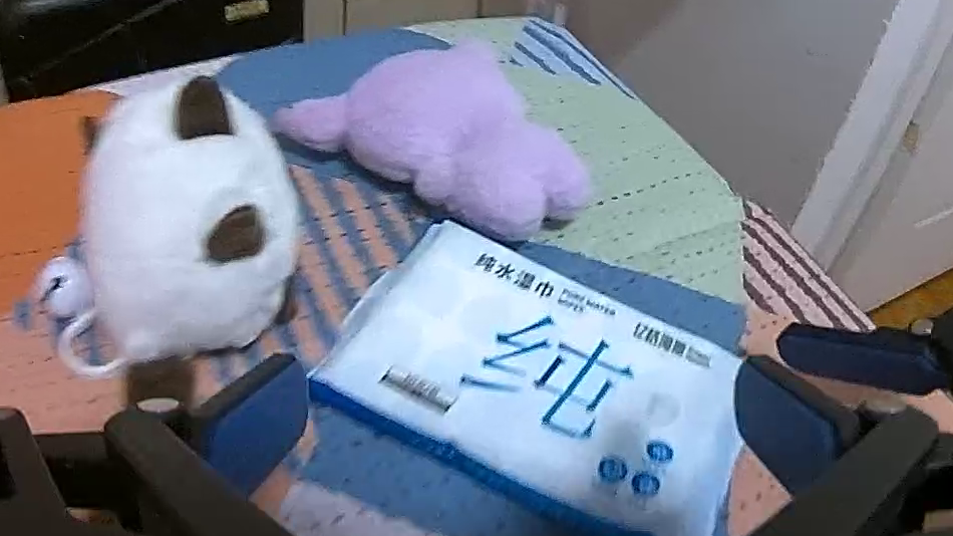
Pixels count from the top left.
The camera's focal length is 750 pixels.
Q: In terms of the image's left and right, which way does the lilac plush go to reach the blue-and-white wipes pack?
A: right
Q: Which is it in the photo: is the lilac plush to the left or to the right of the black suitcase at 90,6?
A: right
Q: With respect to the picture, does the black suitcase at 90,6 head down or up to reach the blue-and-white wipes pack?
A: down
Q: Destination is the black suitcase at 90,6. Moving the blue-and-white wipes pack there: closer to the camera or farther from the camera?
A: farther
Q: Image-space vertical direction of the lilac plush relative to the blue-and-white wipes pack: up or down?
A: up
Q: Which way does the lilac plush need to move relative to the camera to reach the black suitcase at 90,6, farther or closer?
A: farther
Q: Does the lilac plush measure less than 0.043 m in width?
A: no
